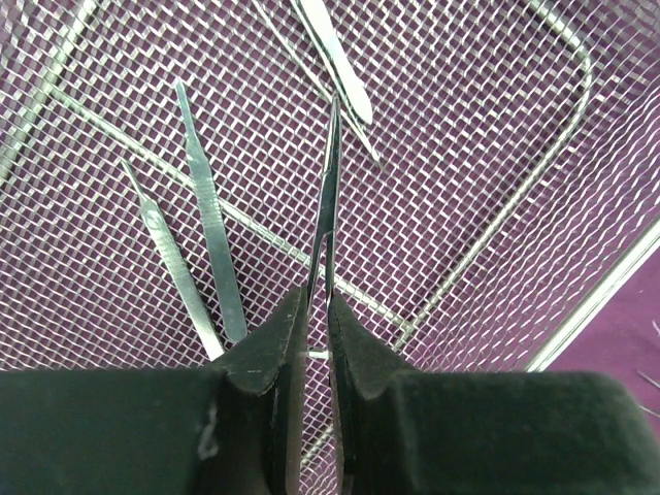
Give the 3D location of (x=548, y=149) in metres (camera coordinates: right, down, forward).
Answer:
(0.110, -0.049, 0.195)

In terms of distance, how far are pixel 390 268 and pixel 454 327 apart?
4.4 centimetres

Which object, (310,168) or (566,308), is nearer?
(566,308)

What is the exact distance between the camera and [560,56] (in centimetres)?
18.5

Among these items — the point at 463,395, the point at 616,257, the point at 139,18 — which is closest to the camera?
the point at 463,395

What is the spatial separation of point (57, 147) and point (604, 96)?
0.849 ft

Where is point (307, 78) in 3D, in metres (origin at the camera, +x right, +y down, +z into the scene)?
(-0.006, -0.077, 0.182)

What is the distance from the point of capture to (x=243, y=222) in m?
0.198

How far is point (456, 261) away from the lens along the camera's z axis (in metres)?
0.207

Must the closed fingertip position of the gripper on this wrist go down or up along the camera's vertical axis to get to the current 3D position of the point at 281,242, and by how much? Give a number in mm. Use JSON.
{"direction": "up", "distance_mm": 23}

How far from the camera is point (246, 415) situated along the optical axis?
45 millimetres

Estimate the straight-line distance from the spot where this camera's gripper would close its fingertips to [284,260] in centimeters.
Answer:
5.8

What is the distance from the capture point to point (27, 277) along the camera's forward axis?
200 millimetres

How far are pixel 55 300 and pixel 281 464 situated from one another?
18.3cm

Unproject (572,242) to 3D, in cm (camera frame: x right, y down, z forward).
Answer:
(10.6, -0.3, 16.9)

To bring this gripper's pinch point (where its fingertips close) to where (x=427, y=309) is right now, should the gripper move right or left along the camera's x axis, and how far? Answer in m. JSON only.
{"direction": "right", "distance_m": 0.057}

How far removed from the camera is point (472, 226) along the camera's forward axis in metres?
0.205

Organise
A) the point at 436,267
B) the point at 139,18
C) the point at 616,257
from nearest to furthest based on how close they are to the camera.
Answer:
the point at 616,257 < the point at 139,18 < the point at 436,267

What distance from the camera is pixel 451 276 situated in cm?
20.9

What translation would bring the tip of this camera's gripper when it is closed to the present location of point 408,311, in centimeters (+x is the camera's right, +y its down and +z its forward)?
(4.8, 1.4, 6.4)

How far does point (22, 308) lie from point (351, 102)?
194mm

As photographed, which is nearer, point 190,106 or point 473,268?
point 190,106

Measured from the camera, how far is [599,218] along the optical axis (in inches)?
6.43

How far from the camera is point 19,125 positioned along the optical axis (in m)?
0.181

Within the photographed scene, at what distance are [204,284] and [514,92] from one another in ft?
0.577

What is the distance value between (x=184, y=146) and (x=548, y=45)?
0.571ft
